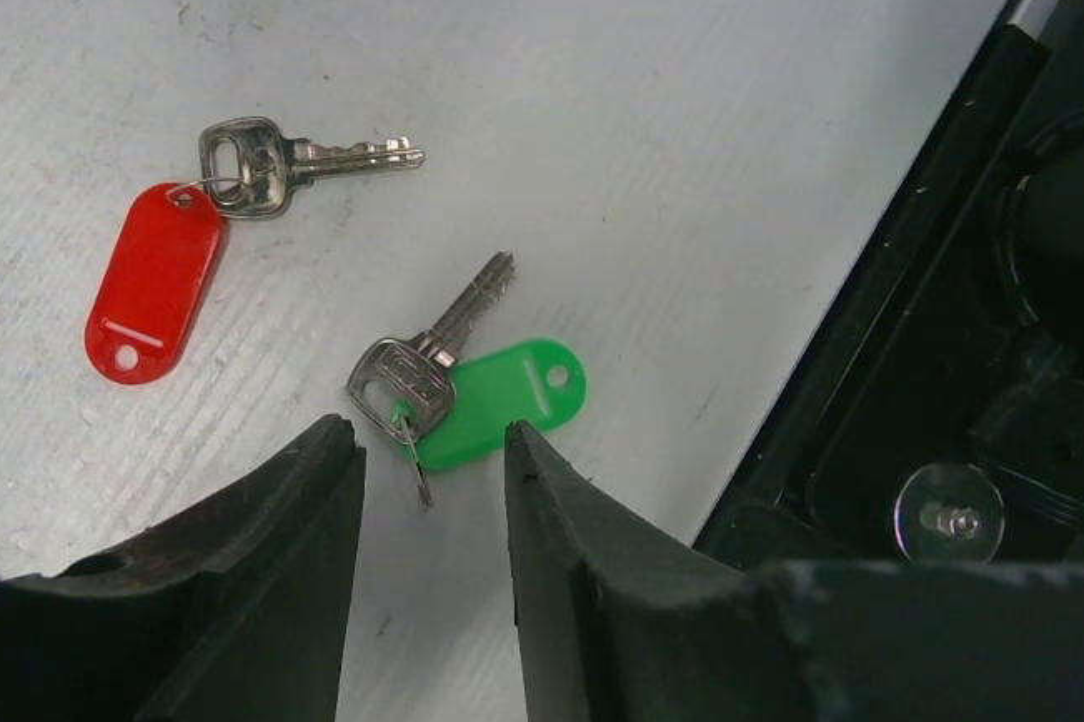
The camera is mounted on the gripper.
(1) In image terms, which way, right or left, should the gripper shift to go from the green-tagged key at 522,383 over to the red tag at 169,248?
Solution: Left.
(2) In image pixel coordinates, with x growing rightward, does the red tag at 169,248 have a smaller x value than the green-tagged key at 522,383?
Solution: Yes.
